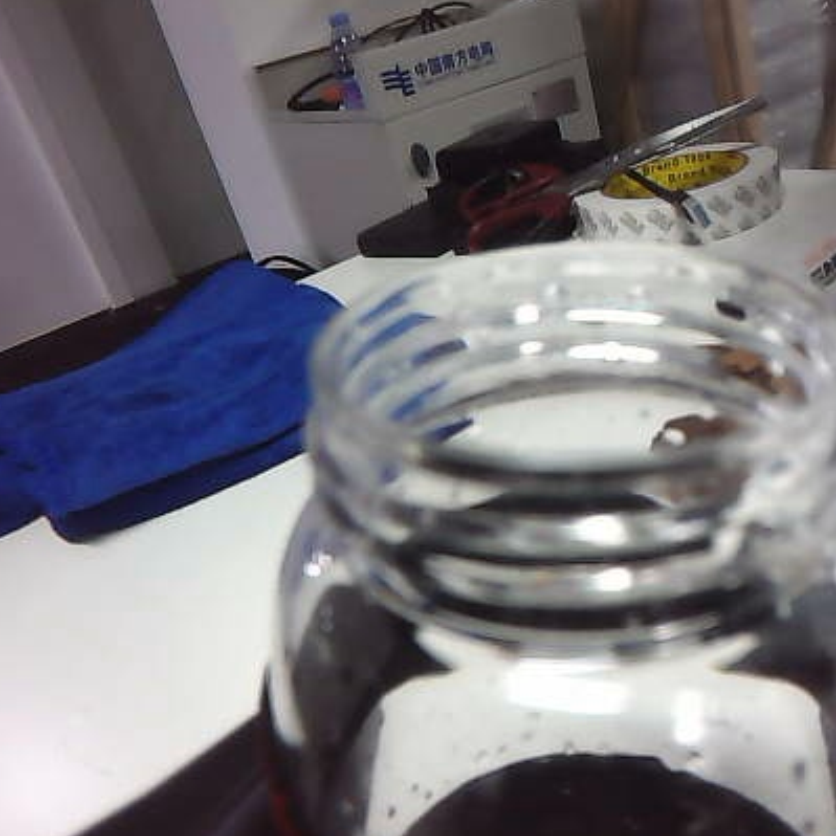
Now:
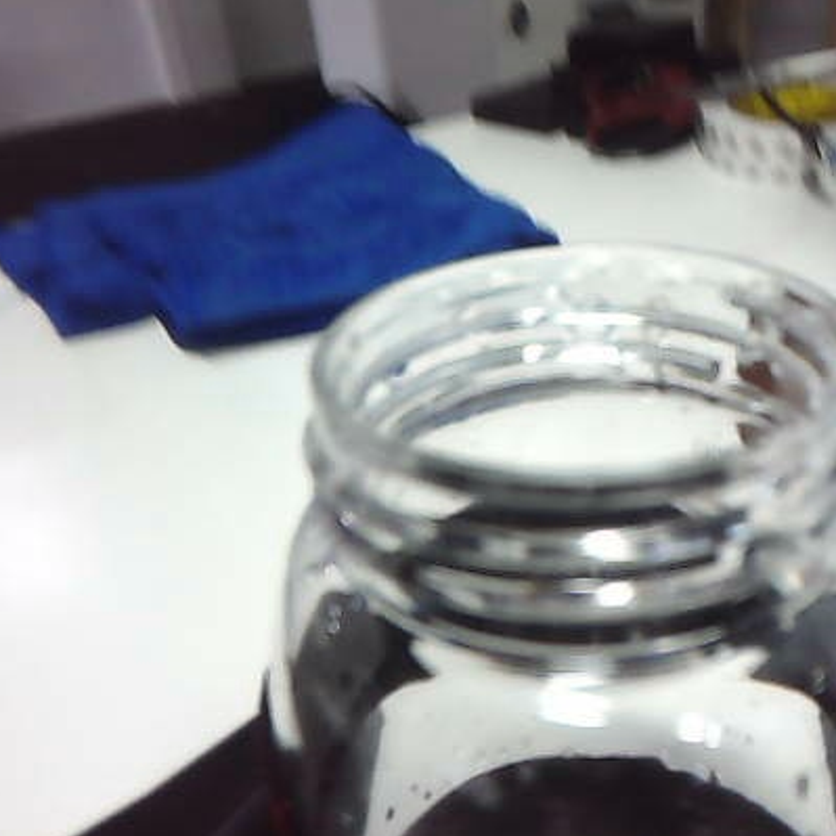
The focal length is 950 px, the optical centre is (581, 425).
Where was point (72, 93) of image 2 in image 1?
[11, 319]
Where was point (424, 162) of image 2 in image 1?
[307, 302]
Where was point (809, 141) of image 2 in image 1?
[678, 205]
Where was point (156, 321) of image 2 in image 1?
[43, 522]
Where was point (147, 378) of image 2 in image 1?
[31, 576]
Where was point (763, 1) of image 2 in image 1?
[652, 99]
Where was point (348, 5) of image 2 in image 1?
[259, 182]
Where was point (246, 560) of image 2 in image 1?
[127, 749]
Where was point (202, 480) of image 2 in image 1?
[83, 672]
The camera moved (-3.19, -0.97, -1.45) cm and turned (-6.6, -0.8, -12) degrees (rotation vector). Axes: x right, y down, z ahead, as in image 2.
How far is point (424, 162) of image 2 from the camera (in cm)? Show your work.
Match in image 1: (307, 302)
Lens distortion: small
With the camera's turn undone = (307, 302) rotated by (6.6, 0.8, 12) degrees = (358, 135)
Parallax in x = 358 - 424 = -66 px
Pixels from centre = 358 - 581 = -223 px
Depth = (focal length * move right - pixels from centre * move ahead) / parallax = (950 * (-3.19) - (-223) * (-1.45)) / (-66) = (-3030.5 - 323.35) / (-66) = -3353.85 / (-66) = 50.8 cm
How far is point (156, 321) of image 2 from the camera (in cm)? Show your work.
Match in image 1: (43, 522)
Lens distortion: small
With the camera's turn undone = (43, 522) rotated by (6.6, 0.8, 12) degrees = (62, 301)
Parallax in x = 62 - 156 = -94 px
Pixels from centre = 62 - 581 = -519 px
Depth = (focal length * move right - pixels from centre * move ahead) / parallax = (950 * (-3.19) - (-519) * (-1.45)) / (-94) = (-3030.5 - 752.55) / (-94) = -3783.05 / (-94) = 40.2 cm
